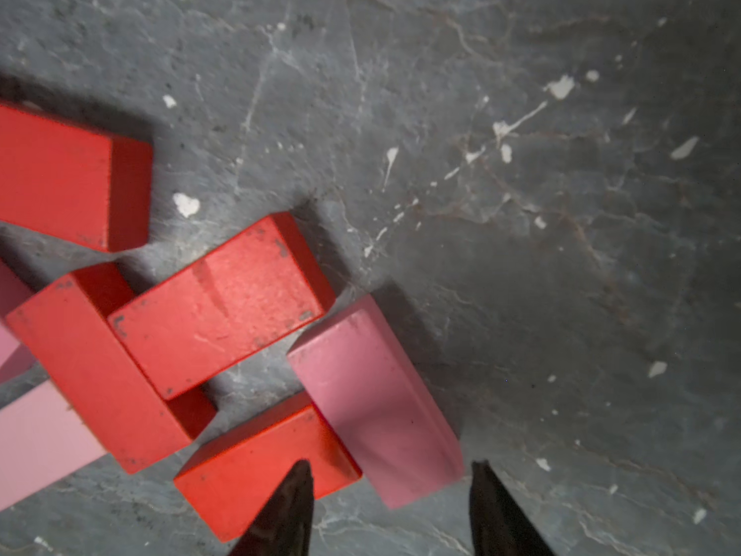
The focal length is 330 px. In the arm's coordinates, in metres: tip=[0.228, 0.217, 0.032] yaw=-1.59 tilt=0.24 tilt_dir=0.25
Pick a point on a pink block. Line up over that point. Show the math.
Pink block: at (374, 395)
Going straight down, the gripper lands at: (399, 457)
Offset right in the image ~ -0.007 m
Offset up in the image ~ 0.020 m
Image right, in the arm's axes = (cos(yaw), sin(yaw)) = (cos(-1.59), sin(-1.59)) = (-0.019, -1.000)
Image up, in the arm's axes = (-sin(yaw), cos(yaw)) = (1.000, -0.019)
Move = offset right * image right + offset up * image up = -0.007 * (-0.019, -1.000) + 0.020 * (1.000, -0.019) = (0.020, 0.007) m
Goal = tip + move = (0.228, 0.217) + (0.020, 0.007) = (0.248, 0.224) m
Distance to move = sqrt(0.020**2 + 0.007**2) = 0.021 m
Lined up before moving (within 0.02 m)? 0.021 >= 0.02, so no
